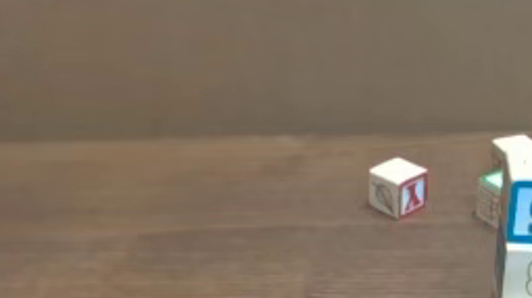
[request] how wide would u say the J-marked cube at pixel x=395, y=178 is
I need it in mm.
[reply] 40 millimeters
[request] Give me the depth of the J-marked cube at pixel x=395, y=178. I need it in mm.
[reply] 472 millimeters
